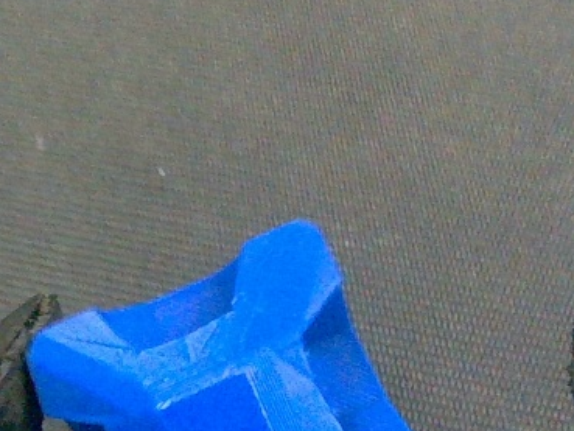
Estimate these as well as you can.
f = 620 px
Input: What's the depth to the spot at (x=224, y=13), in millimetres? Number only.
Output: 207
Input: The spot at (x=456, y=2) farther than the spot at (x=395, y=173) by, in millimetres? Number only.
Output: 31
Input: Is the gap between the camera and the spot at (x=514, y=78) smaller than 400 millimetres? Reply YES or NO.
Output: YES.
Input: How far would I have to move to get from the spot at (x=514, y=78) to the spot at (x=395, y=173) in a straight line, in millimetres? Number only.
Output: 54
